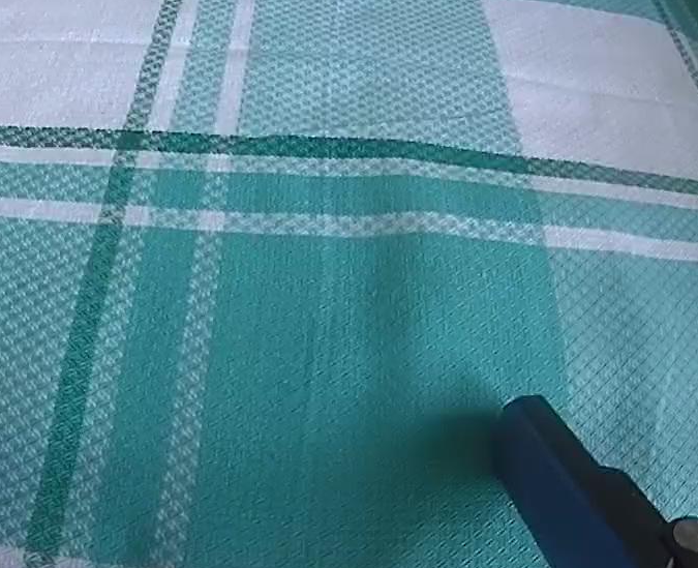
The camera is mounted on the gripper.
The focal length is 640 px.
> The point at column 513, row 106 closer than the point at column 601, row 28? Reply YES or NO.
YES
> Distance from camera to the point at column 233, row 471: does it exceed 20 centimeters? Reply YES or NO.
NO
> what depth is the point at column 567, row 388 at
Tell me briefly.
Looks like 12.4 centimeters.
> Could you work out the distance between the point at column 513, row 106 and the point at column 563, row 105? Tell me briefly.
About 1.7 centimeters, straight-line.
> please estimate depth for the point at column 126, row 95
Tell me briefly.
About 14.7 centimeters.
